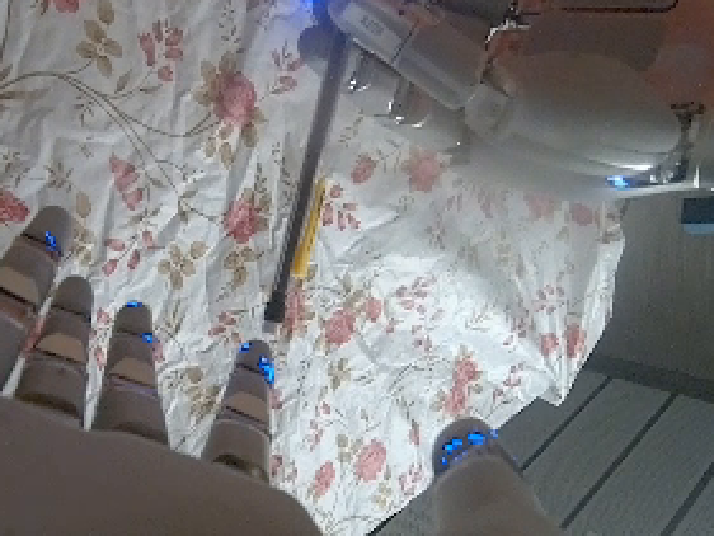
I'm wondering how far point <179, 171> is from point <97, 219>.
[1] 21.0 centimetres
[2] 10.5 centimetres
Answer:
[2]
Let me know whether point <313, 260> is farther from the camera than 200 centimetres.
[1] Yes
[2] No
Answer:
[2]
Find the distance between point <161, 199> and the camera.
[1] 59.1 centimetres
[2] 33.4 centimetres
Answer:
[1]
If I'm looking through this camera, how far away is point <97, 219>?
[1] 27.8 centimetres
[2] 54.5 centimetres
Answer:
[2]
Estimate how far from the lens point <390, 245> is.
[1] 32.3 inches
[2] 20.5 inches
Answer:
[1]
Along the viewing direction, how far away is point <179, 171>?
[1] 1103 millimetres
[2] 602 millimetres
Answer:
[2]
